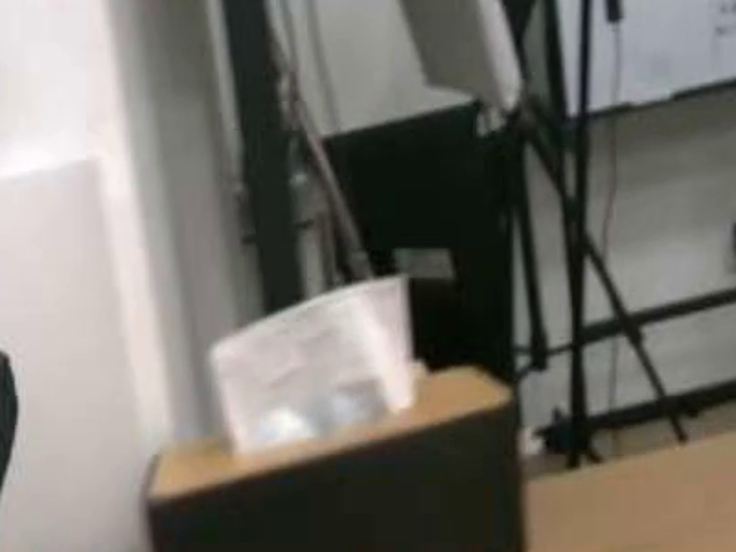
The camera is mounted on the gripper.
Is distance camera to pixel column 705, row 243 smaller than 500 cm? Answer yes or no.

yes

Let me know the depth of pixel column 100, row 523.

58.3 cm

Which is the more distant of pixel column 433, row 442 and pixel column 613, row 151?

pixel column 613, row 151

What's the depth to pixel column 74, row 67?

56.7 cm

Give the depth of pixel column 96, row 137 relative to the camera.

57.5 cm

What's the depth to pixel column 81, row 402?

56.9 cm

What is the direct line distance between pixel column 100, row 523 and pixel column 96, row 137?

19.3 cm

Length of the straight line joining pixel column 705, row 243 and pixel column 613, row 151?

34.5 cm

